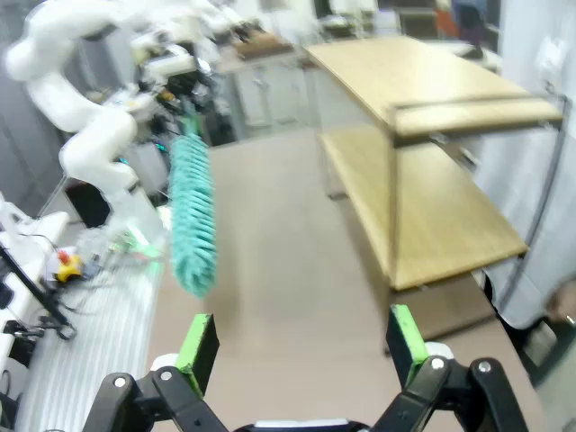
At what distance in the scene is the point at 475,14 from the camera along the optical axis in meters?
3.244

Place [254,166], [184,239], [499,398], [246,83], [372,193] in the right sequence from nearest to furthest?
[499,398] < [184,239] < [372,193] < [254,166] < [246,83]

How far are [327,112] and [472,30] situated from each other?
260.9 centimetres

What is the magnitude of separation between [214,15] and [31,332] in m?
2.062

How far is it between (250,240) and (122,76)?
6.238 m

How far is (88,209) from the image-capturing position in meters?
2.173

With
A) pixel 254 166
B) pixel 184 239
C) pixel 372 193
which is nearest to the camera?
pixel 184 239

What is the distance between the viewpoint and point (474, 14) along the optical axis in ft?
10.667

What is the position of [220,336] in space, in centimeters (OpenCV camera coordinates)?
(-11.6, 19.0, 52.0)

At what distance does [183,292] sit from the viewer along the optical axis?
23.85 inches

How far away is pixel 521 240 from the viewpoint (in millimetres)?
349

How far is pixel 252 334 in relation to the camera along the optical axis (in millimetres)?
513

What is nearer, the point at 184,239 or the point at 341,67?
the point at 341,67

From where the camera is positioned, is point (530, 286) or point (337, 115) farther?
point (337, 115)

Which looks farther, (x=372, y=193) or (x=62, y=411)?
(x=62, y=411)

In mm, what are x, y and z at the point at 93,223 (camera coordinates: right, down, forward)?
(-1554, -3, 2263)

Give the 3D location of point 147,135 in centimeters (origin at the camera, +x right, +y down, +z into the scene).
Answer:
(-109.6, -68.6, 229.2)

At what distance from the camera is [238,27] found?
1.921 meters

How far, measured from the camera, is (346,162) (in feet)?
1.810

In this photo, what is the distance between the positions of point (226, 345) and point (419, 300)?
331mm

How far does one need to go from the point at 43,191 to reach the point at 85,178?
3510 millimetres

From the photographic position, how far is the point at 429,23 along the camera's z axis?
4.765 m

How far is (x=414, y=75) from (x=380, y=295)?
0.354m
